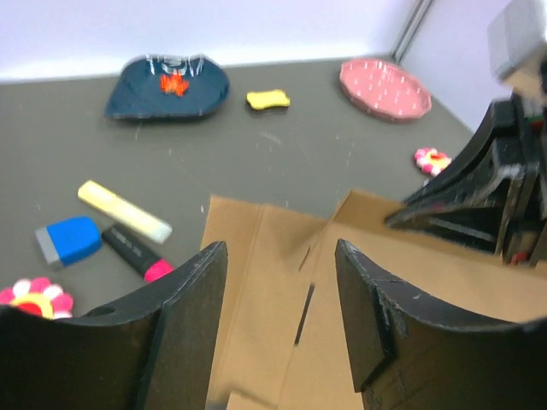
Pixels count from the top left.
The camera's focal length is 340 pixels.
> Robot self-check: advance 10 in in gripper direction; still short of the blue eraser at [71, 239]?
no
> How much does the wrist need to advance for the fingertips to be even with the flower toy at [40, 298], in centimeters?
about 4.4 cm
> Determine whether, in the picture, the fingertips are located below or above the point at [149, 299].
above
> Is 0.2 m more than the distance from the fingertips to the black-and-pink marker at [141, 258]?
no
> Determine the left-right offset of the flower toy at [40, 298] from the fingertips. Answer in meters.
0.216 m left
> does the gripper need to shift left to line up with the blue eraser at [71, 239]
yes
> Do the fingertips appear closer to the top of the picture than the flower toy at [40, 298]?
yes
